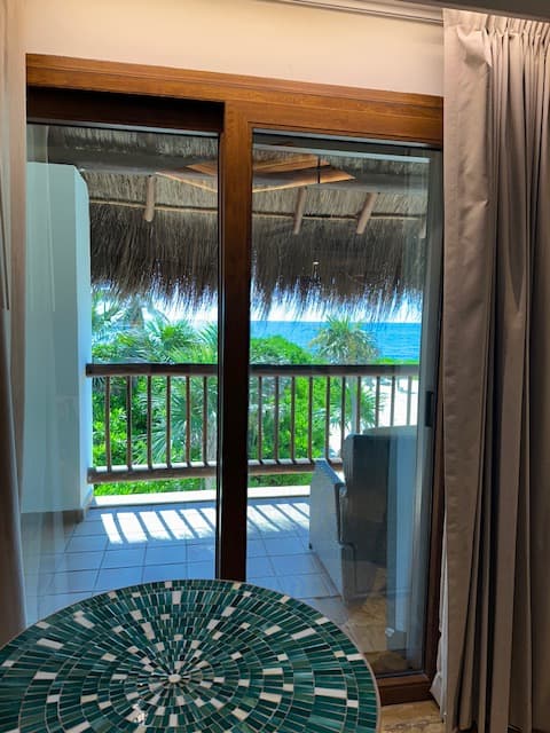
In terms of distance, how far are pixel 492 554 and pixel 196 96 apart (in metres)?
1.75

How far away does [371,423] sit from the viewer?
72.2 inches

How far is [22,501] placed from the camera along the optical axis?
5.10 feet

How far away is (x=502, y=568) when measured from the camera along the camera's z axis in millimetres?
1607

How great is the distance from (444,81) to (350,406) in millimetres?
1122

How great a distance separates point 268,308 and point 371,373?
47 centimetres

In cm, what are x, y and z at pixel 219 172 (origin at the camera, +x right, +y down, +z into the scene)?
(-18, -64, 160)

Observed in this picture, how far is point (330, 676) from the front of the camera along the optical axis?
27.8 inches

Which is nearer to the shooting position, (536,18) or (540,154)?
(536,18)

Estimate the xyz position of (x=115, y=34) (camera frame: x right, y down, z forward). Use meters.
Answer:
(-0.47, -0.97, 1.43)

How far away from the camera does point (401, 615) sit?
6.27 ft

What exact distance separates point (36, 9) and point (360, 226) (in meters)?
1.17

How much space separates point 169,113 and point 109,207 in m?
0.35

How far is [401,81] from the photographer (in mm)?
1605

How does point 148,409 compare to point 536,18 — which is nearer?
point 536,18

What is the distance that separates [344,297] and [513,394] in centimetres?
65

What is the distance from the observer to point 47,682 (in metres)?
0.68

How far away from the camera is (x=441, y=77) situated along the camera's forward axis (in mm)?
1630

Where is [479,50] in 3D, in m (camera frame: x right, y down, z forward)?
(0.63, -0.97, 1.49)

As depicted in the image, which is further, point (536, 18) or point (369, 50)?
point (369, 50)

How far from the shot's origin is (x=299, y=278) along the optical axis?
1.71 metres
